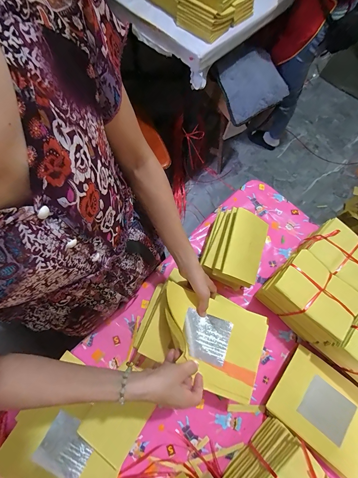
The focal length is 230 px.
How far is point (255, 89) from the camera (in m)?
1.036
